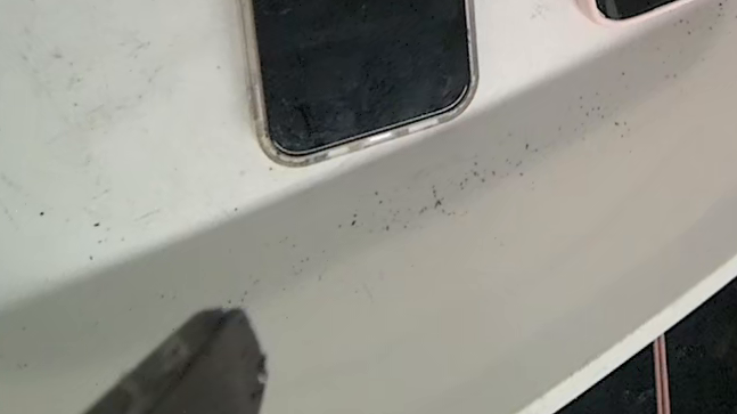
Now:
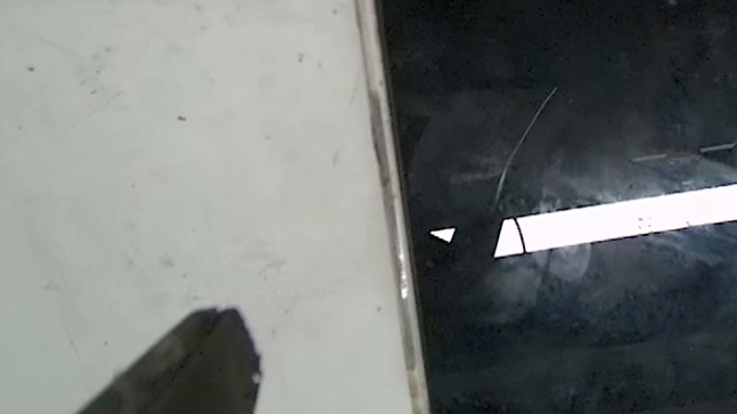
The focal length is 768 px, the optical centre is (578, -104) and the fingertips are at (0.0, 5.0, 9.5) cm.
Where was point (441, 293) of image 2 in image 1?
[274, 36]
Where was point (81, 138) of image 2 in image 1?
out of view
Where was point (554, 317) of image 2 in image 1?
[343, 39]
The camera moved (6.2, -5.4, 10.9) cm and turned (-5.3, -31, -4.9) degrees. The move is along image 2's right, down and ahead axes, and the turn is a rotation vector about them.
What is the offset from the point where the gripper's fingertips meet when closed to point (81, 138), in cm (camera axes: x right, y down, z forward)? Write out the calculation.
Match in image 1: out of view, so can't triangulate
Estimated depth ≈ 14.1 cm
Right of the camera ≈ -9.2 cm
Down from the camera ≈ 4.2 cm
From the fingertips = (right, down, depth) - fingertips = (-9.2, 4.2, 14.1) - (0.0, 5.0, 9.5) = (-9.2, -0.8, 4.6) cm
Is that point where the fingertips would close? no
